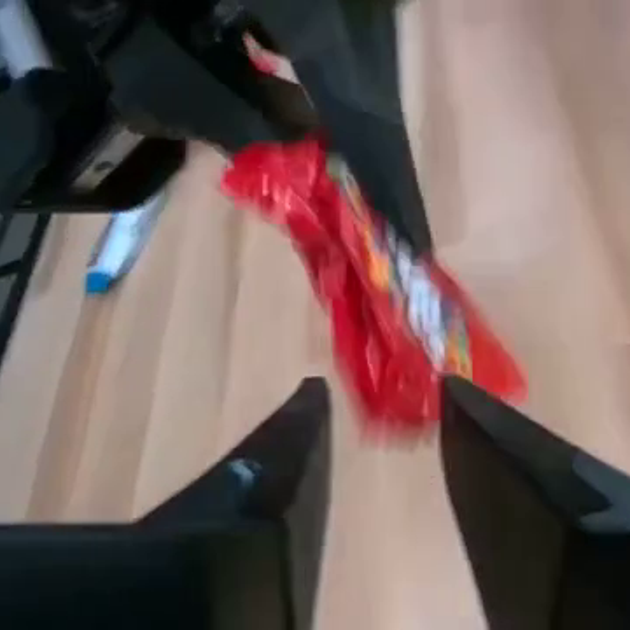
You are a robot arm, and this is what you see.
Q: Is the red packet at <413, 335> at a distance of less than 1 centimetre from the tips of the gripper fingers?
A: no
